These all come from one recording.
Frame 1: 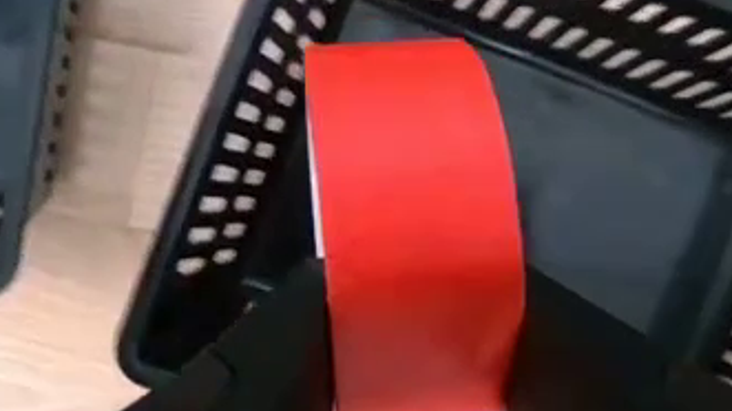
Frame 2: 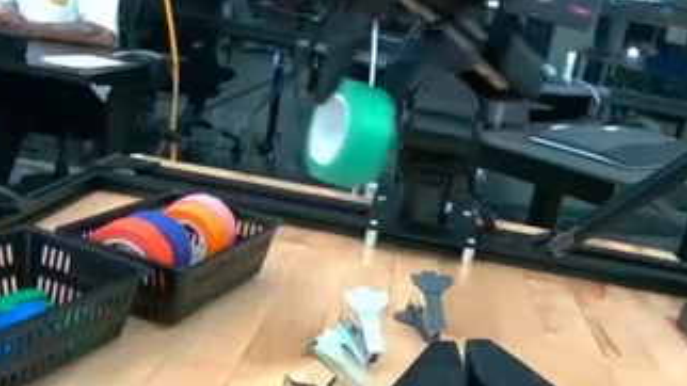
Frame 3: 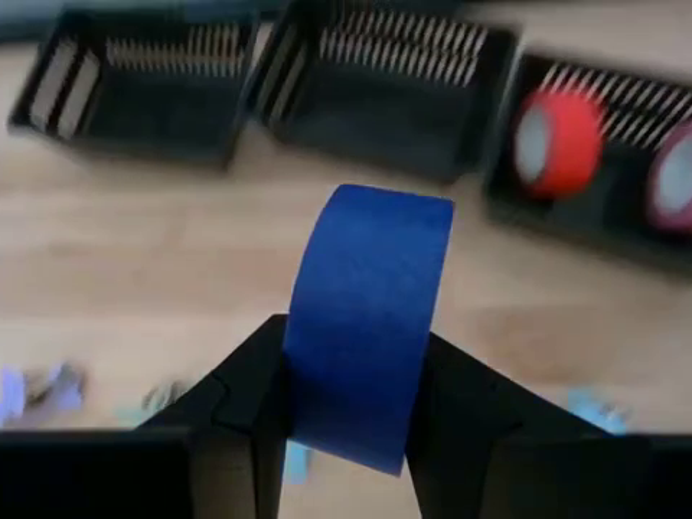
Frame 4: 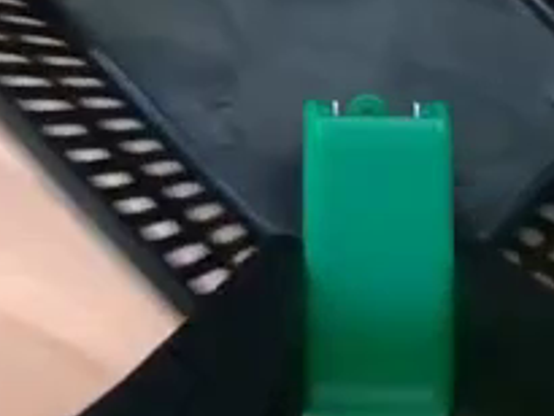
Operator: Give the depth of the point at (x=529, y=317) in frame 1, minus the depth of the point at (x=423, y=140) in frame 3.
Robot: -0.251 metres
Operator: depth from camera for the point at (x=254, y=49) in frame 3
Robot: 0.326 metres
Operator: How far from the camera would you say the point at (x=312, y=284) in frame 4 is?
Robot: 0.097 metres
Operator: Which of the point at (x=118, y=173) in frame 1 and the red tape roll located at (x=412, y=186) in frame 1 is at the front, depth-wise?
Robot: the red tape roll located at (x=412, y=186) in frame 1
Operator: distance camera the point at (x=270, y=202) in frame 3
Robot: 0.329 metres
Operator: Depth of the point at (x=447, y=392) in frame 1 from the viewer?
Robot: 0.094 metres
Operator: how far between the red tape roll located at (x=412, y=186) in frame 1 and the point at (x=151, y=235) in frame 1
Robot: 0.120 metres
